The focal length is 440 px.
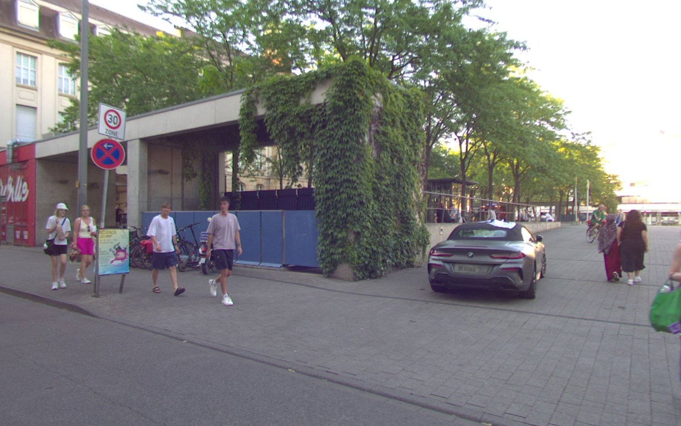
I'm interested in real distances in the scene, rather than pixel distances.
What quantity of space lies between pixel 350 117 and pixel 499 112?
823cm

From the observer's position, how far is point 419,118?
509 inches

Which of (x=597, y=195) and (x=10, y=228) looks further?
(x=597, y=195)

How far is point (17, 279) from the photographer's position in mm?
10668

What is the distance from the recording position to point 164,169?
16936mm

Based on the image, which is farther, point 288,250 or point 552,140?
point 552,140

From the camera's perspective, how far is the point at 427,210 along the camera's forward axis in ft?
47.0

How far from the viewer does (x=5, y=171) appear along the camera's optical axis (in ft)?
76.0

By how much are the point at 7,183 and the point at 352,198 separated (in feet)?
73.1

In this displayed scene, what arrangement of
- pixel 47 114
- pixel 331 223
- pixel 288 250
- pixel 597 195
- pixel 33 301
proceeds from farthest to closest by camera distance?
pixel 597 195
pixel 47 114
pixel 288 250
pixel 331 223
pixel 33 301

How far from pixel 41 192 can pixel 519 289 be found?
22273mm

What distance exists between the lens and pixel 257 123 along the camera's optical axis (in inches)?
509

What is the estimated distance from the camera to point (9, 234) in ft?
74.4

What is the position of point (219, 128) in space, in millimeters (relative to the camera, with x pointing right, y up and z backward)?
(-3884, 2638, -13886)

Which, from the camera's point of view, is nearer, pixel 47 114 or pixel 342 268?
pixel 342 268

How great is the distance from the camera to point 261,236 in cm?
1206

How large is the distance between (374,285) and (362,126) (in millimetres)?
3576

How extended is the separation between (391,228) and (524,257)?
440cm

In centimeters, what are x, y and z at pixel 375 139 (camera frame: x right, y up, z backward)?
(88, 180, -1102)

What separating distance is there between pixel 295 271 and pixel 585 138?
38926 millimetres

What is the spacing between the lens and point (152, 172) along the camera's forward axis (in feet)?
54.2

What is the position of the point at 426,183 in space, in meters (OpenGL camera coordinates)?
(2.63, 0.88, -13.54)

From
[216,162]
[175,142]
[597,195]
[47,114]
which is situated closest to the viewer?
[175,142]
